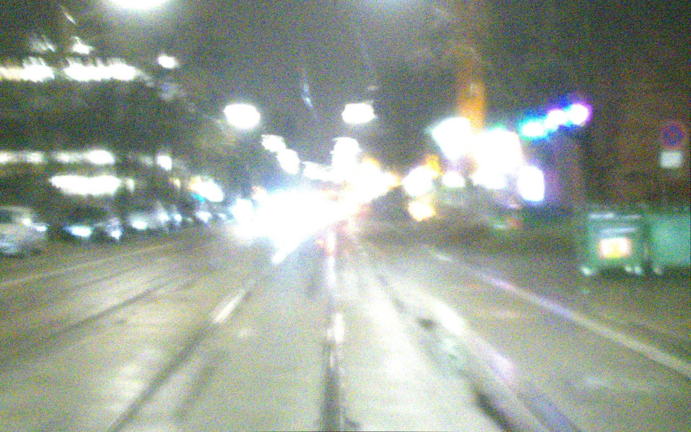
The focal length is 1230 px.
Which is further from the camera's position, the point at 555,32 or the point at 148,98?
the point at 148,98

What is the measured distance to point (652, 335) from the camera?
15413 mm

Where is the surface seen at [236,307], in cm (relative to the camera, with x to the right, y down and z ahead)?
(-159, 142, 1836)

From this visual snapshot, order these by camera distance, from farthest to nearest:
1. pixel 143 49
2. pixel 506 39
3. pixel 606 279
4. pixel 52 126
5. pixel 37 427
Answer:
pixel 143 49 → pixel 52 126 → pixel 506 39 → pixel 606 279 → pixel 37 427

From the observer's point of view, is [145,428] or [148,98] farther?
[148,98]

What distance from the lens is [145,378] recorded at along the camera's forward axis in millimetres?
10875

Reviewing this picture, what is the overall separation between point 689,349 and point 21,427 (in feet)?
25.6

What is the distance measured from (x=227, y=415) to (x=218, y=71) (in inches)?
1964

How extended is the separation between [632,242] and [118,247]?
27.1m

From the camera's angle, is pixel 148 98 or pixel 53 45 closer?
pixel 53 45

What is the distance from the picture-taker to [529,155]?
4506 centimetres

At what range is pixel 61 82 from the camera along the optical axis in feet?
137

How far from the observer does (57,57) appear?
41936 millimetres

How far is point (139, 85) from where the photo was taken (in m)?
53.3

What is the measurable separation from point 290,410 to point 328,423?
1.37ft

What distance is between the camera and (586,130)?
37.8 meters

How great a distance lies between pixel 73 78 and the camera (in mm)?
40115

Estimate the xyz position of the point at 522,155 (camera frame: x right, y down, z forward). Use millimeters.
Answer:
(6531, -2039, 45054)

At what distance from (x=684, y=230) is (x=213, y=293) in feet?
29.6

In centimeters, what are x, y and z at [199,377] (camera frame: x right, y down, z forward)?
(-128, 147, 1096)

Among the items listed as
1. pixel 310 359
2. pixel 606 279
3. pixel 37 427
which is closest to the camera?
pixel 37 427

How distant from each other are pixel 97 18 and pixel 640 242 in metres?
24.5

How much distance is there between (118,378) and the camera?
35.8 ft
